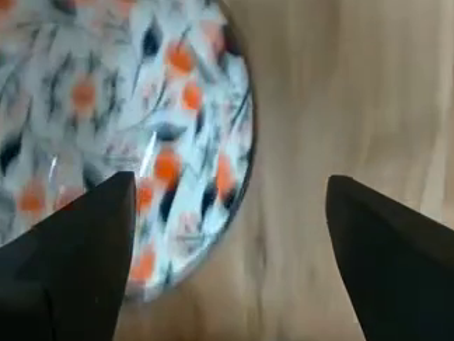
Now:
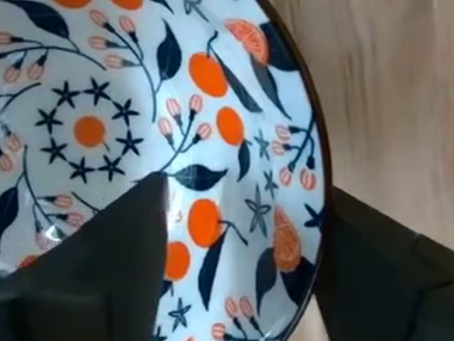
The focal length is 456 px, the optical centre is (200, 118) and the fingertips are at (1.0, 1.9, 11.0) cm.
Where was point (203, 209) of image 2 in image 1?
[168, 154]
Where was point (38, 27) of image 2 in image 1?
[55, 7]
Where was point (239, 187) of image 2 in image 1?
[195, 138]
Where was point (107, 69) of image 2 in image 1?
[103, 44]
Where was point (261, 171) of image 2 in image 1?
[212, 126]
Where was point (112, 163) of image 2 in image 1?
[99, 116]
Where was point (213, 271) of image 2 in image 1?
[172, 197]
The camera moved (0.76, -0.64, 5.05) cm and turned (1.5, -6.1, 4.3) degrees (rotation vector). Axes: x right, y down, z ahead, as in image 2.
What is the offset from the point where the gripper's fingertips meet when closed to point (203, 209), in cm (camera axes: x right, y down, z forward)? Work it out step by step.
Same point in image 1: (168, 154)
Lens distortion: small
Corrected for the turn = (168, 154) rotated by (-1.5, 6.1, -4.3) degrees = (220, 166)
Shift in y = 166 − 209 = -43 px
Pixels from centre = 166 − 118 = 48 px
Depth = (focal length × move down − pixels from centre × move ahead) ÷ shift = (456 × (-0.64) − 48 × 5.05) ÷ (-43) = (-291.84 − 242.4) ÷ (-43) = -534.24 ÷ (-43) = 12.4 cm
Right of the camera = (x − centre x) × depth ÷ focal length = (203 − 200) × 12.4 ÷ 456 = 0.1 cm
Down from the camera = (y − centre y) × depth ÷ focal length = (209 − 118) × 12.4 ÷ 456 = 2.5 cm
From the fingertips = (right, down, depth) − fingertips = (0.1, 2.5, 12.4) − (1.0, 1.9, 11.0) = (-0.9, 0.6, 1.4) cm
Between the fingers? maybe
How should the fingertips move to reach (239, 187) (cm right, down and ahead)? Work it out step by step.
Same point in image 1: (195, 138)
Lens distortion: small
Corrected for the turn = (195, 138) rotated by (-1.5, 6.1, -4.3) degrees = (246, 149)
Shift in y = 149 − 187 = -38 px
Pixels from centre = 149 − 118 = 31 px
Depth = (focal length × move down − pixels from centre × move ahead) ÷ shift = (456 × (-0.64) − 31 × 5.05) ÷ (-38) = (-291.84 − 156.55) ÷ (-38) = -448.39 ÷ (-38) = 11.8 cm
Right of the camera = (x − centre x) × depth ÷ focal length = (239 − 200) × 11.8 ÷ 456 = 1.0 cm
Down from the camera = (y − centre y) × depth ÷ focal length = (187 − 118) × 11.8 ÷ 456 = 1.8 cm
From the fingertips = (right, down, depth) − fingertips = (1.0, 1.8, 11.8) − (1.0, 1.9, 11.0) = (0.0, -0.1, 0.8) cm
Between the fingers? maybe
